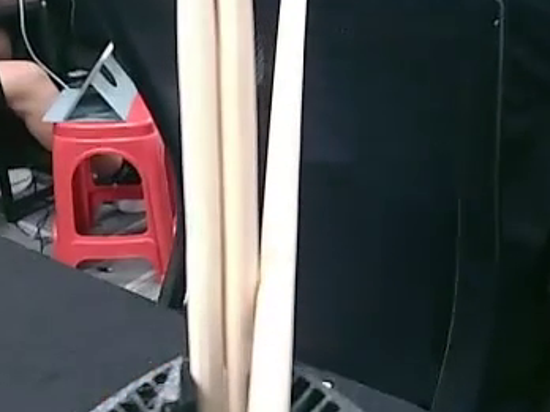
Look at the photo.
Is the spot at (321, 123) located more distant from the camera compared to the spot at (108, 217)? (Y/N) N
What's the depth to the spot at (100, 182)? 192.1 centimeters
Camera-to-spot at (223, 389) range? 13.0 centimeters
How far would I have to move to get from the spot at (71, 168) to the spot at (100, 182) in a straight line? 19.8 centimeters
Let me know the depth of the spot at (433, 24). 48.4 centimeters
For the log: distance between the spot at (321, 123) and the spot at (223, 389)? 50.2 centimeters
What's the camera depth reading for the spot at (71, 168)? 172.7 centimeters
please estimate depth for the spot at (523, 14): 55.2 centimeters
